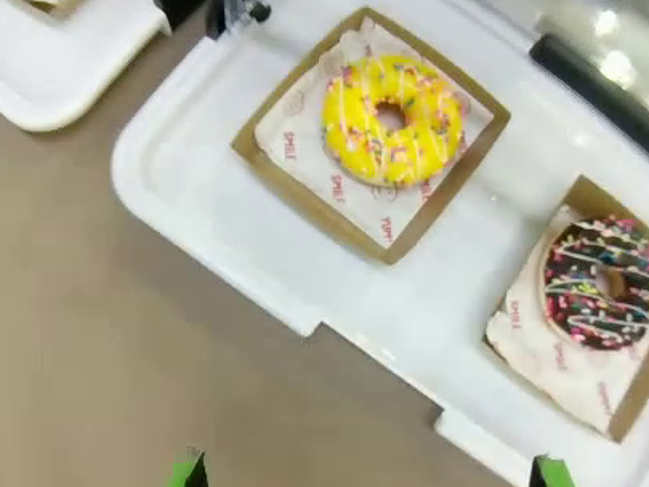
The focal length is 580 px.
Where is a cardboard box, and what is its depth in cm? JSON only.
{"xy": [287, 188], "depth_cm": 37.6}
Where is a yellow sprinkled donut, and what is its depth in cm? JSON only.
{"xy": [412, 152], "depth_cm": 36.4}
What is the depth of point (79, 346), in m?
0.368
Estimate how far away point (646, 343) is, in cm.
39.9
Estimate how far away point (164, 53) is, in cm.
38.9
